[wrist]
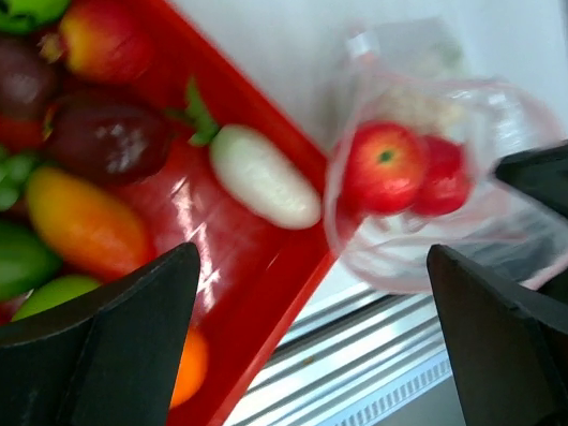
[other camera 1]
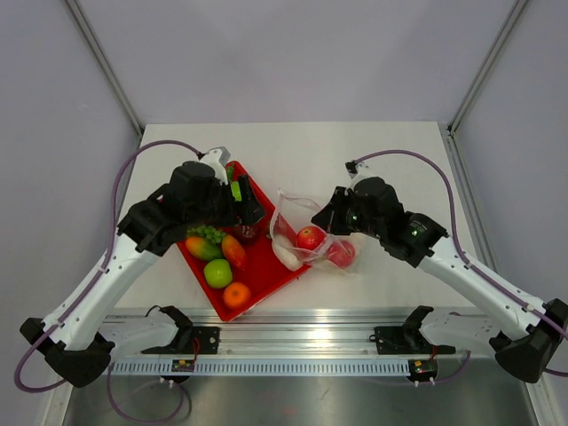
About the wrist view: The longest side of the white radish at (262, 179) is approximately 0.122m.
